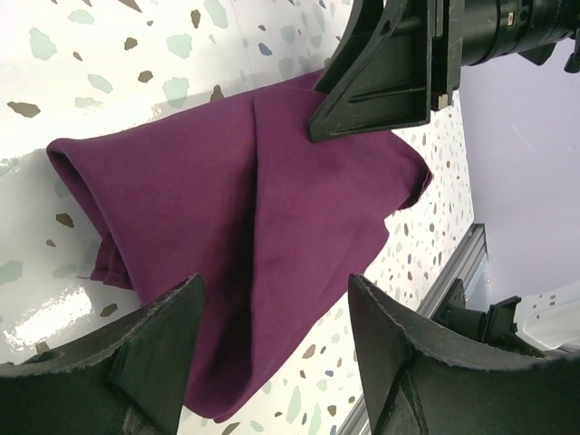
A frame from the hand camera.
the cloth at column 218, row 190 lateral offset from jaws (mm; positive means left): 36
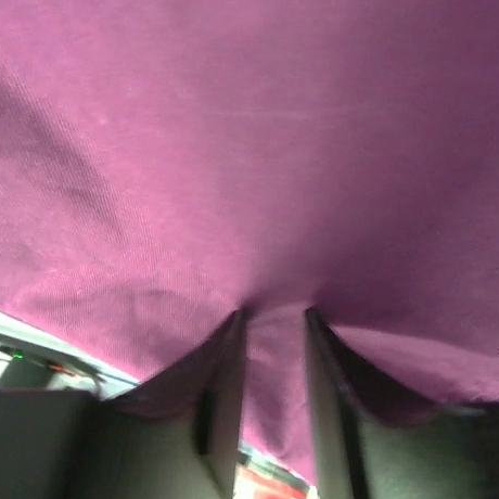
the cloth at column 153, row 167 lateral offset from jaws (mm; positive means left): 31
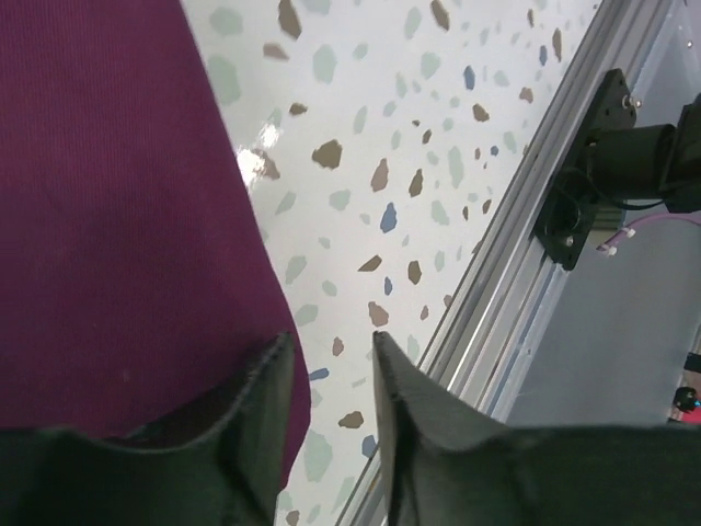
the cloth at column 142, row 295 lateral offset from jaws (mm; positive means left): 72
